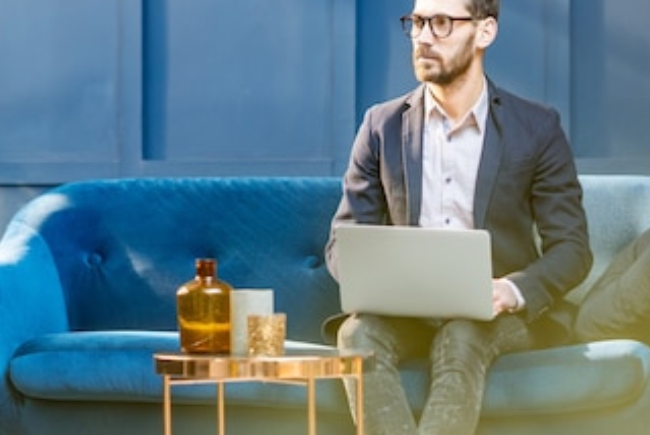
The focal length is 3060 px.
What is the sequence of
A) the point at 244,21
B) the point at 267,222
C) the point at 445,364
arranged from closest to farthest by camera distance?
the point at 445,364 < the point at 267,222 < the point at 244,21

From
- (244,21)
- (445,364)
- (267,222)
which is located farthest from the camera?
(244,21)

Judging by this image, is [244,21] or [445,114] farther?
[244,21]

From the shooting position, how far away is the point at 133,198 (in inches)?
281

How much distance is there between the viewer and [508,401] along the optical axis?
232 inches

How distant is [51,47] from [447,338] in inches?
118

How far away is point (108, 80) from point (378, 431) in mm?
2943

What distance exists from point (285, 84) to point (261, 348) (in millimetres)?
3057

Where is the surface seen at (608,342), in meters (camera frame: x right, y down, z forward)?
(0.55, 0.24, 5.96)

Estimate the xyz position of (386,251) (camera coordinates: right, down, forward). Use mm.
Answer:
(116, 63, 5737)

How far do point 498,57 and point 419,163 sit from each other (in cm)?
198

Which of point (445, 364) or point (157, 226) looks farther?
point (157, 226)

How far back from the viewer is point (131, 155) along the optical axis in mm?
8394

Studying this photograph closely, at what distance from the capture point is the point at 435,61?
622cm

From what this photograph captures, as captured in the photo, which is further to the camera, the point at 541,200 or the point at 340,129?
the point at 340,129

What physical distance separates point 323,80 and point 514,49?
53 centimetres

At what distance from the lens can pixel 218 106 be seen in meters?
8.38

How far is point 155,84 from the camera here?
27.7ft

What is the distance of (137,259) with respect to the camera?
707 cm

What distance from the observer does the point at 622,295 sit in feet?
19.9

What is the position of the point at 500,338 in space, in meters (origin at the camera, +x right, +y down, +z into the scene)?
(0.34, 0.23, 5.94)

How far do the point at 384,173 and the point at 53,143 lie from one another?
7.77ft

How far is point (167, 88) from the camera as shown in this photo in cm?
843
